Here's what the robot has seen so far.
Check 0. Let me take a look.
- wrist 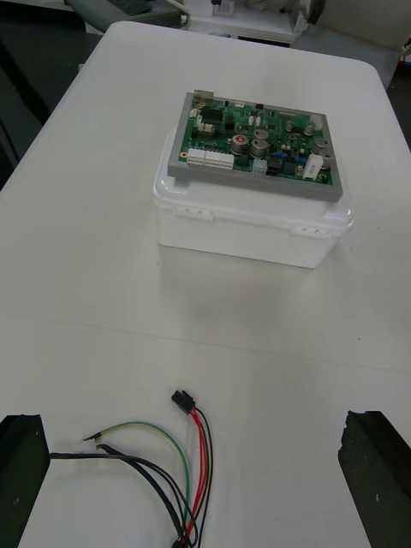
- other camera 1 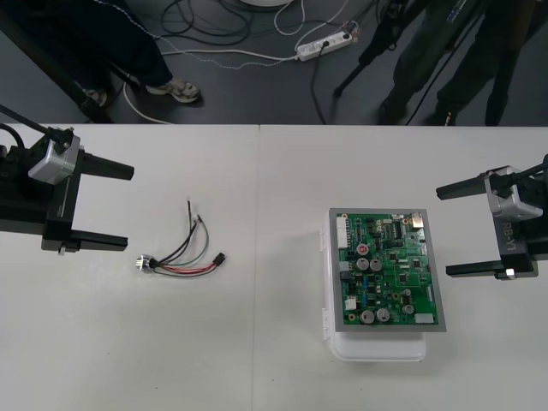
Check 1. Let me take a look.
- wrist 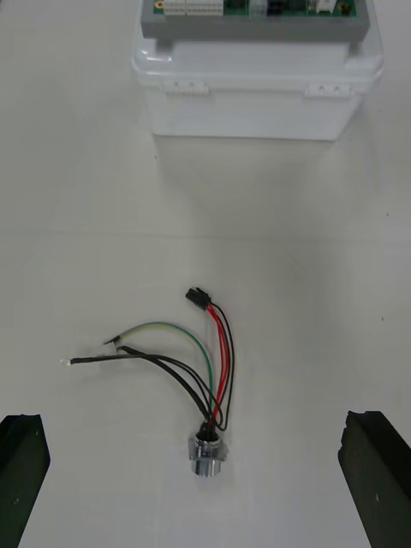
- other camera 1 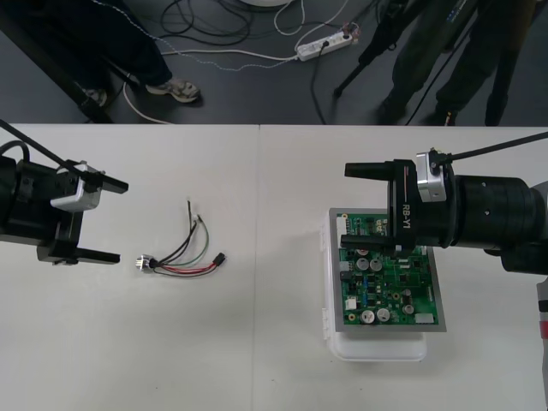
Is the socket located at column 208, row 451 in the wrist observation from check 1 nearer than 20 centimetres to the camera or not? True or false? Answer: False
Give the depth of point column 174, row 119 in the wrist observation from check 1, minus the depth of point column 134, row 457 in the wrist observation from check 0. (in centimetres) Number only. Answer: 6.4
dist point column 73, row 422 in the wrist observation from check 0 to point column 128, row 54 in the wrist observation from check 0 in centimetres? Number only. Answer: 85.0
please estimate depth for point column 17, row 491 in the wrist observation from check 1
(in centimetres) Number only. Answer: 9.1
